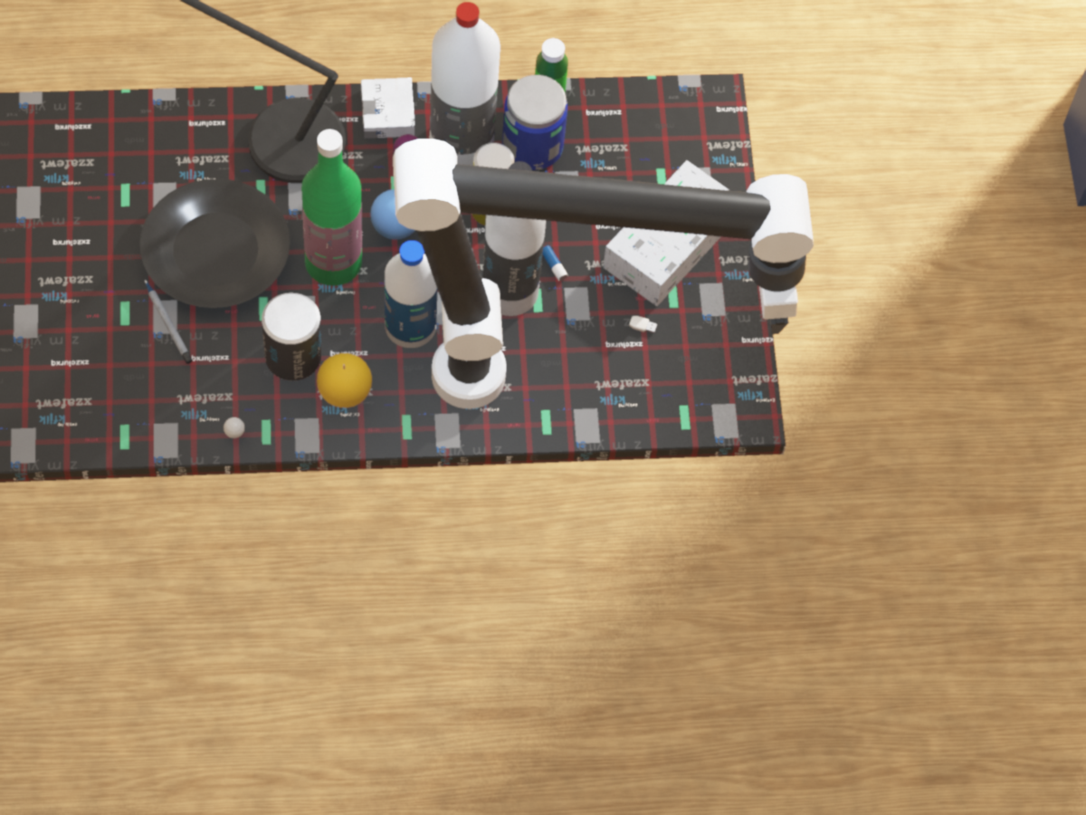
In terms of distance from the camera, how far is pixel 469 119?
369.1cm

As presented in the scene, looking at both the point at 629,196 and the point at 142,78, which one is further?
the point at 142,78

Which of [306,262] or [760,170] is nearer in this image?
[306,262]

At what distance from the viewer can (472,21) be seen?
354.2 cm

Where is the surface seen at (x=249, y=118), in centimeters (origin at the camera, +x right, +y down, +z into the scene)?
(-40.2, -39.6, 382.3)

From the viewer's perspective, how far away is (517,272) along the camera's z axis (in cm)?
360.0

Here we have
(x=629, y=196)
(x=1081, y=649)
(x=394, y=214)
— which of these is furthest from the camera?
(x=1081, y=649)

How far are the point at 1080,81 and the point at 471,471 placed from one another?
125.4 centimetres

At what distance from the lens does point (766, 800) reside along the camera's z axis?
14.158 ft

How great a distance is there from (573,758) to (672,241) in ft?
3.273

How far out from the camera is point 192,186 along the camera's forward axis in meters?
3.746

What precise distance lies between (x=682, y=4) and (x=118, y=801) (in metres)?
1.754

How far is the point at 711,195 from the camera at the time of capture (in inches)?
130.18

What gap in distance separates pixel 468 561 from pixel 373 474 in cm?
21.7

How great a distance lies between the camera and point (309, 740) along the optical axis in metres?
4.322

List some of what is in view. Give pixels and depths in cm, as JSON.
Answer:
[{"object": "jar", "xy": [535, 121], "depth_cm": 370.4}, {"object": "bottle", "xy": [464, 83], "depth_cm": 361.4}]

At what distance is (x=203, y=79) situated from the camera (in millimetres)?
4861

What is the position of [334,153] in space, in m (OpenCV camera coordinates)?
(-0.259, -0.315, 3.462)
